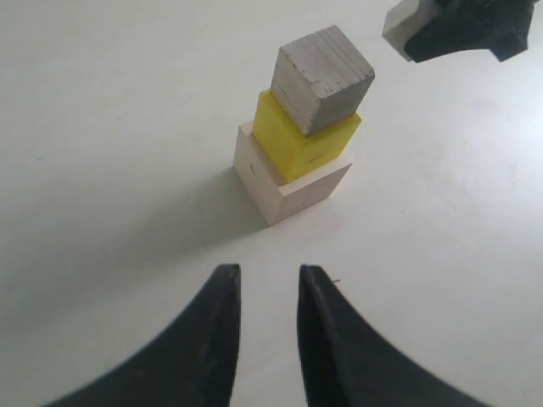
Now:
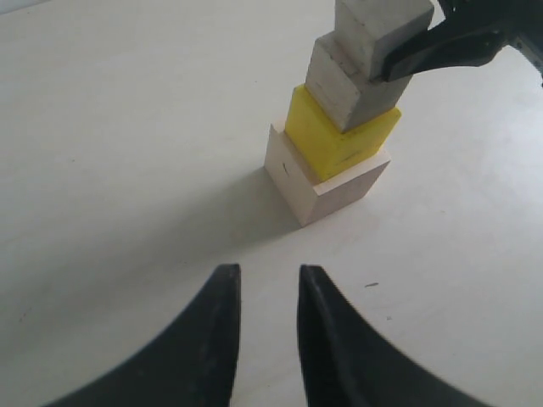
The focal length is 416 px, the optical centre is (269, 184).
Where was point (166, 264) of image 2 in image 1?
[134, 262]
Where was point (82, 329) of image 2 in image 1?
[48, 327]
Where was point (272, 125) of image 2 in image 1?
[240, 128]
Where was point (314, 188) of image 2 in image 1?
[279, 189]
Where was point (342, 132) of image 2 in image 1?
[305, 136]
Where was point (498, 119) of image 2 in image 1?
[456, 123]
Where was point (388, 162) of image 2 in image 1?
[350, 164]
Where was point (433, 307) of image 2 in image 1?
[392, 302]
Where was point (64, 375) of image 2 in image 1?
[30, 373]
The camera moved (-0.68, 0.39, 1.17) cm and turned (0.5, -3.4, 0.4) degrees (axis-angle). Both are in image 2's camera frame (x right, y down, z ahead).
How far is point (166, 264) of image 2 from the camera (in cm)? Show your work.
Same point in image 1: (134, 262)
Lens distortion: small
With the camera's turn undone = (134, 262) rotated by (-0.5, 3.4, -0.4) degrees = (161, 265)
Disparity in x = 161 - 166 = -5 px, too small to triangulate
Estimated depth ≈ 38.9 cm
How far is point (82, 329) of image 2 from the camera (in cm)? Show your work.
Same point in image 1: (48, 327)
Lens distortion: small
With the camera's turn undone = (48, 327) rotated by (-0.5, 3.4, -0.4) degrees = (79, 328)
Disparity in x = 79 - 82 = -3 px, too small to triangulate
Estimated depth ≈ 35.8 cm
